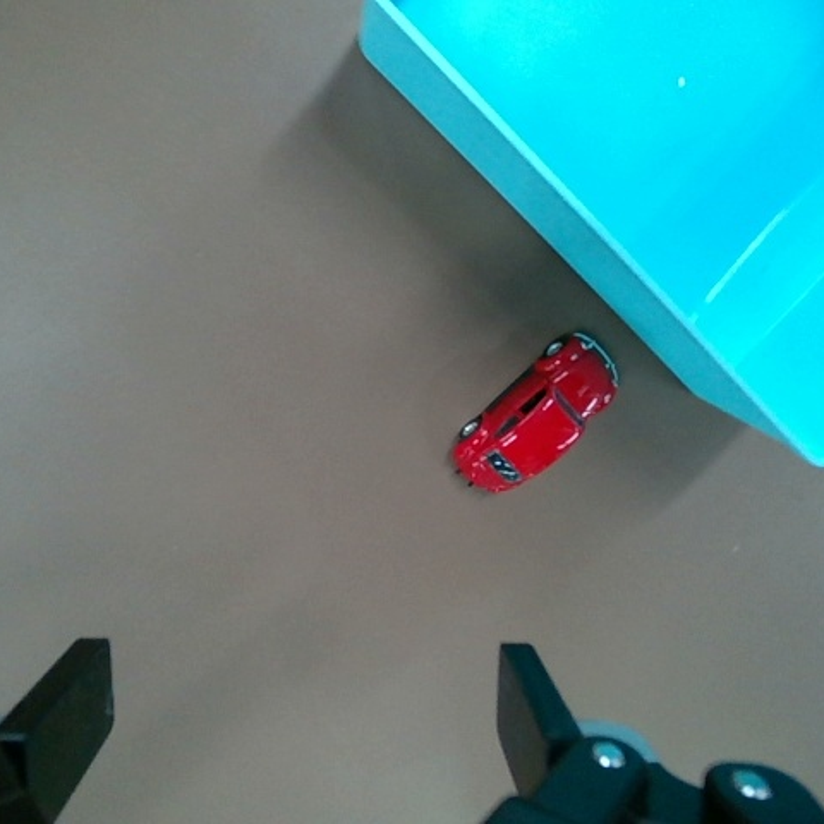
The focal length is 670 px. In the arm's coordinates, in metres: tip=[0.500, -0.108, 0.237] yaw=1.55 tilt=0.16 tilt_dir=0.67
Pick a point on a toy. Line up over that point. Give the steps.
Toy: pixel (536, 414)
Spot straight below the gripper: (290, 422)
Offset right in the image ~ 0.139 m
Offset up in the image ~ 0.007 m
Image right, in the arm's axes = (cos(yaw), sin(yaw)) = (cos(1.55), sin(1.55)) = (0.021, 1.000)
Image up, in the arm's axes = (-sin(yaw), cos(yaw)) = (-1.000, 0.021)
Move = offset right * image right + offset up * image up = 0.139 * (0.021, 1.000) + 0.007 * (-1.000, 0.021) = (-0.004, 0.139) m
Target = tip + move = (0.500, -0.108) + (-0.004, 0.139) = (0.496, 0.031) m
Distance to move = sqrt((-0.004)**2 + 0.139**2) = 0.139 m
Lined up before the move (within 0.02 m)? 0.139 >= 0.02, so no
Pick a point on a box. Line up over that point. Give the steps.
Box: pixel (761, 155)
Spot straight below the gripper: (290, 422)
Offset right in the image ~ 0.282 m
Offset up in the image ~ 0.151 m
Image right, in the arm's axes = (cos(yaw), sin(yaw)) = (cos(1.55), sin(1.55)) = (0.021, 1.000)
Image up, in the arm's axes = (-sin(yaw), cos(yaw)) = (-1.000, 0.021)
Move = offset right * image right + offset up * image up = 0.282 * (0.021, 1.000) + 0.151 * (-1.000, 0.021) = (-0.145, 0.285) m
Target = tip + move = (0.500, -0.108) + (-0.145, 0.285) = (0.355, 0.177) m
Distance to move = sqrt((-0.145)**2 + 0.285**2) = 0.320 m
Lined up before the move (within 0.02 m)? 0.320 >= 0.02, so no
